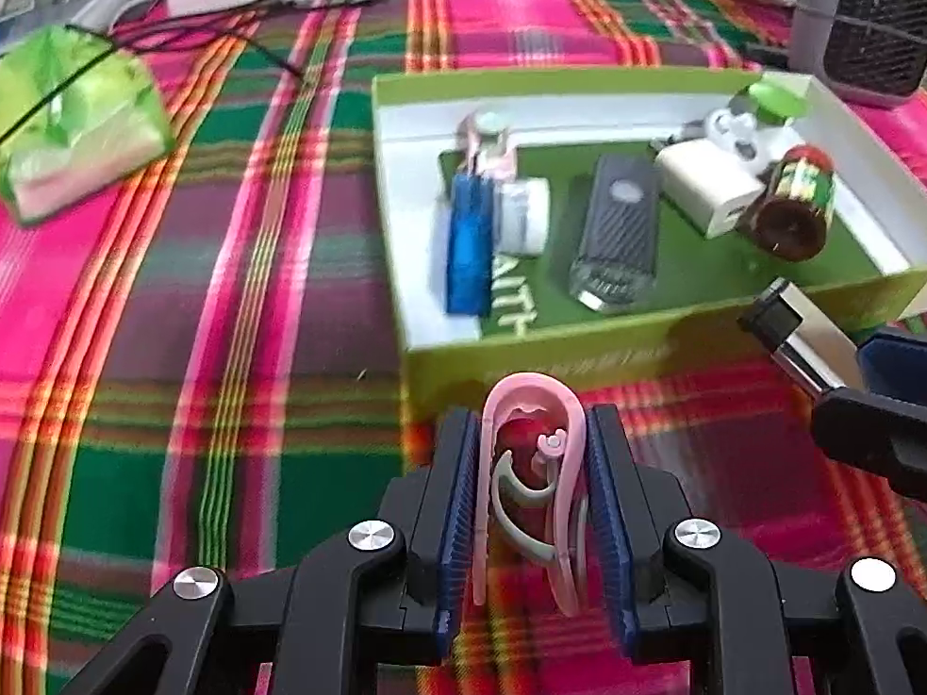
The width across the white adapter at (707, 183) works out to 4.3 cm.
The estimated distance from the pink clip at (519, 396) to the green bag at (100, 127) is 22.5 cm.
